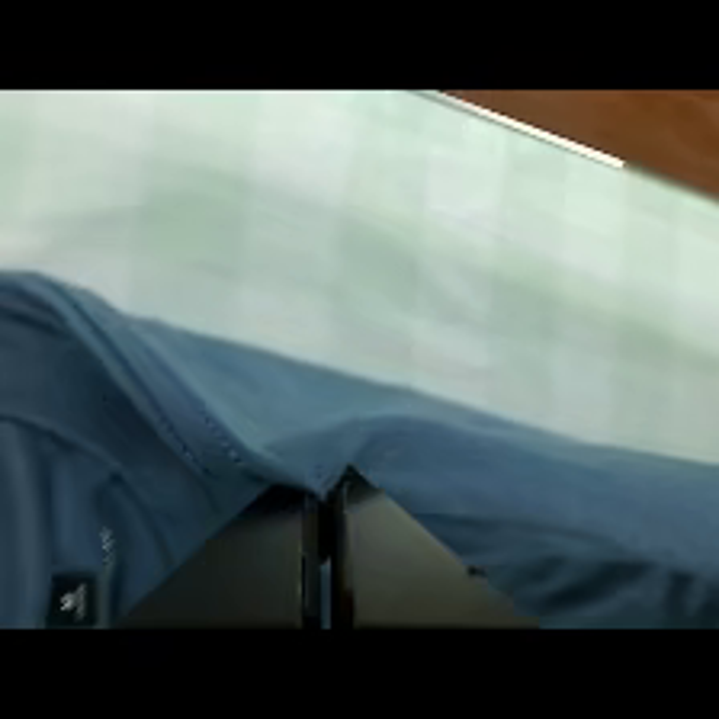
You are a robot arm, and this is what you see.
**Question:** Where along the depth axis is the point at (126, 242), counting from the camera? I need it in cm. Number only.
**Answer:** 26.3

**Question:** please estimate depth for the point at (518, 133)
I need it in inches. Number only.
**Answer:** 13.5

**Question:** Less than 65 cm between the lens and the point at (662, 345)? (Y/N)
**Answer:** Y

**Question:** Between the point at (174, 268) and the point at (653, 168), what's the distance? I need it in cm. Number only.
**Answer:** 24.6

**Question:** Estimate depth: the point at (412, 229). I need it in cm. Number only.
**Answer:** 31.5

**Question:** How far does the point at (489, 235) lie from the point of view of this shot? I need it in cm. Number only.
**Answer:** 33.3

